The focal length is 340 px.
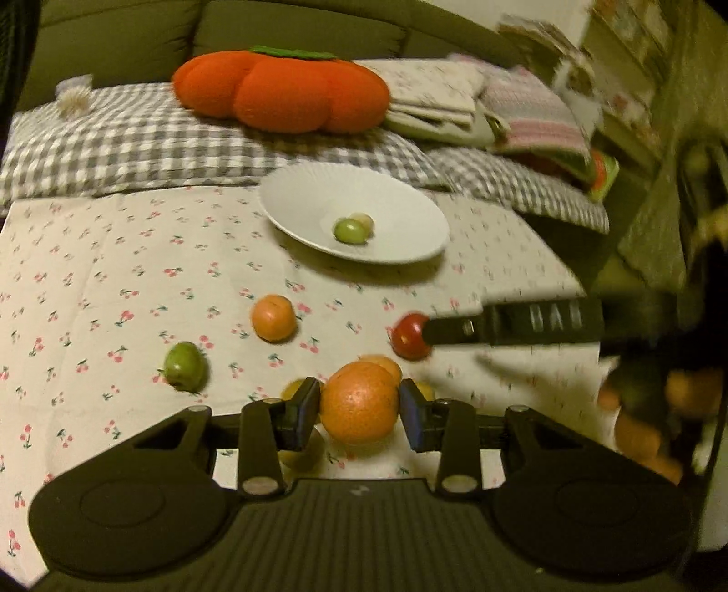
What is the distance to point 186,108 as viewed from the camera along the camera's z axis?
1.418 ft

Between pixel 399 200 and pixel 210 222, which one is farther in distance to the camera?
pixel 399 200

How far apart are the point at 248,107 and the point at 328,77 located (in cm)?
12.6

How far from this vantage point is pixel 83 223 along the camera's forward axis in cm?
28.8

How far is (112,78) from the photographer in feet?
1.783

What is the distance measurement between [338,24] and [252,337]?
91.2 centimetres

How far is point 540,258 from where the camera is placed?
45.5 cm

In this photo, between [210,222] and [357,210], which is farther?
[357,210]

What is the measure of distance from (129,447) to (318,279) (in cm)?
25.7

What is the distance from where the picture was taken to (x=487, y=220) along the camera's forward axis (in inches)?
19.59

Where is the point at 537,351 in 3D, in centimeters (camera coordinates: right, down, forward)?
(18.3, 4.7, 31.4)

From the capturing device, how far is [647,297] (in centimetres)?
9.1

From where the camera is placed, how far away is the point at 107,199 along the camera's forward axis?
12.69 inches

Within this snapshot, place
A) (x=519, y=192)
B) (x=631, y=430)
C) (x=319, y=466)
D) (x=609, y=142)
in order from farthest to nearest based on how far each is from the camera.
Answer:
(x=609, y=142)
(x=519, y=192)
(x=319, y=466)
(x=631, y=430)

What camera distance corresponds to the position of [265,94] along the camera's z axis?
0.358 m

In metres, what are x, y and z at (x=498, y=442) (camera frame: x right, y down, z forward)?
(0.042, 0.041, 0.091)

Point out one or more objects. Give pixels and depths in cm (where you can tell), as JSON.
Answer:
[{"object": "yellow fruit", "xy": [300, 456]}, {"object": "large orange", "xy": [360, 403], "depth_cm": 13.7}]

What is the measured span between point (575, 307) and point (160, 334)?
263 millimetres
